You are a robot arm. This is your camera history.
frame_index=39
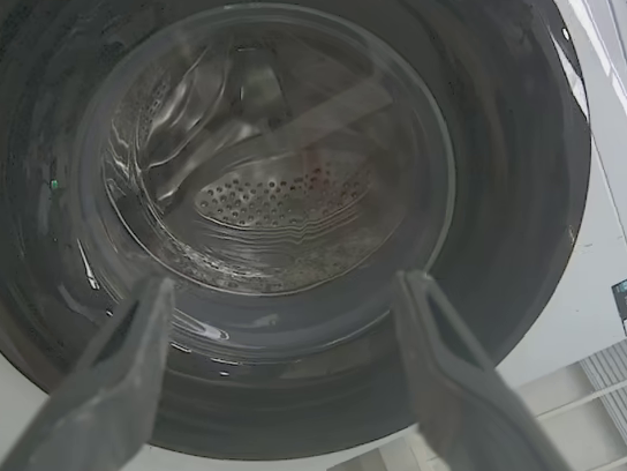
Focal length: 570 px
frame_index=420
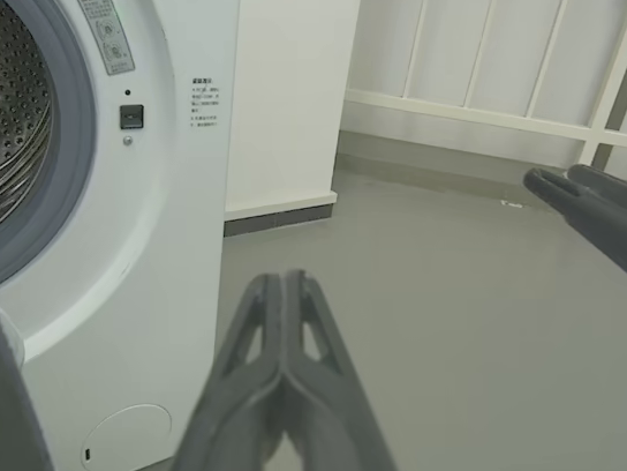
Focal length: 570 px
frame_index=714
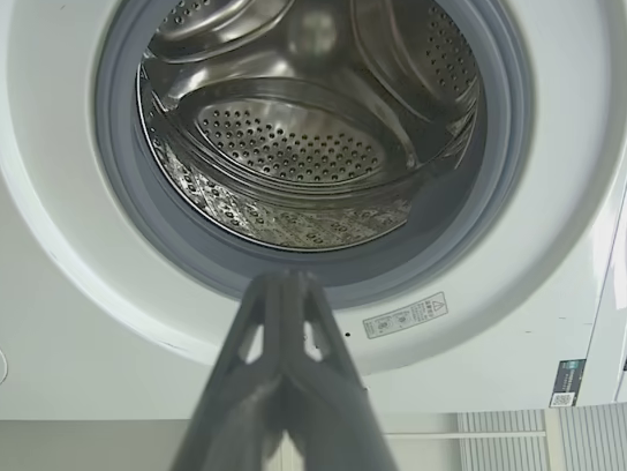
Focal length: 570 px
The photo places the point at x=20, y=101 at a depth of 45.1 centimetres.
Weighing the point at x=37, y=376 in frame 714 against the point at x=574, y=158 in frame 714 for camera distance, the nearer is the point at x=574, y=158 in frame 714.
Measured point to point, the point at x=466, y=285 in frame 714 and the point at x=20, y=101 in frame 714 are 41.6 centimetres apart.
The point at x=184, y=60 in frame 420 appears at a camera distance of 51.0 centimetres.
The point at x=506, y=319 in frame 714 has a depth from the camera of 52.6 centimetres.
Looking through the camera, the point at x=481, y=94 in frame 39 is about 40.6 centimetres away.
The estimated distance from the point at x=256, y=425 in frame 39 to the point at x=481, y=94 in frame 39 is 34.8 centimetres.
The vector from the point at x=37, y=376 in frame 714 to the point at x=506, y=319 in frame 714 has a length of 48.9 centimetres.
